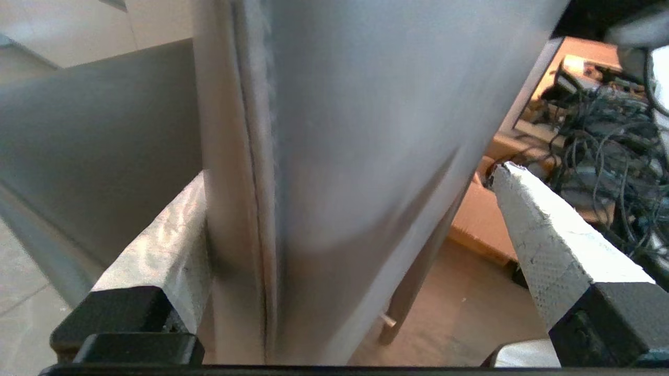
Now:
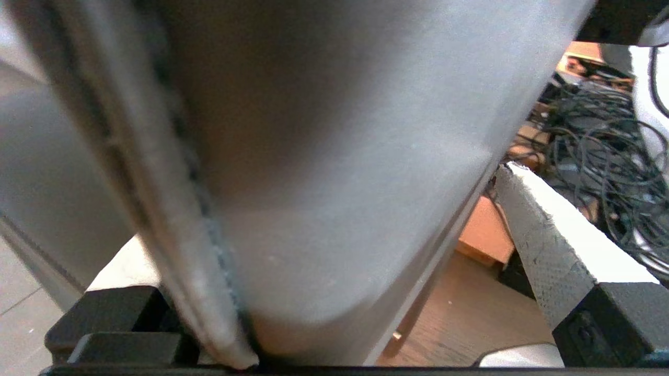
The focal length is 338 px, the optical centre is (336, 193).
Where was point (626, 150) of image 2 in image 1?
[646, 155]
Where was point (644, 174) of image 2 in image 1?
[663, 178]
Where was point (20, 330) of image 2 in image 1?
[56, 307]
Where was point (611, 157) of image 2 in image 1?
[630, 161]
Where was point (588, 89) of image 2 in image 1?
[606, 94]
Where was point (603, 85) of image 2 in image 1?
[622, 91]
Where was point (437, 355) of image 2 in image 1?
[451, 349]
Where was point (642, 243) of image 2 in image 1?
[659, 245]
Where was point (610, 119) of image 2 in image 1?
[629, 123]
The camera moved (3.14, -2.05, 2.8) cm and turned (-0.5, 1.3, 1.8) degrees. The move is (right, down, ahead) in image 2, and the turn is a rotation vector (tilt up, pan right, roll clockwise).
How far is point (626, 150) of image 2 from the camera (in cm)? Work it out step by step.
Same point in image 1: (646, 155)
Lens distortion: small
Without the rotation = (646, 155) rotated by (0.5, -1.3, -1.8) degrees = (631, 143)
Disparity in y = 143 − 150 = -7 px, too small to triangulate
Depth by eye ≈ 72.2 cm
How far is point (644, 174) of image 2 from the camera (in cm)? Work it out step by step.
Same point in image 1: (663, 178)
Lens distortion: small
Without the rotation = (663, 178) rotated by (0.5, -1.3, -1.8) degrees = (648, 165)
Disparity in y = 165 − 174 = -9 px, too small to triangulate
Depth by eye ≈ 68.3 cm
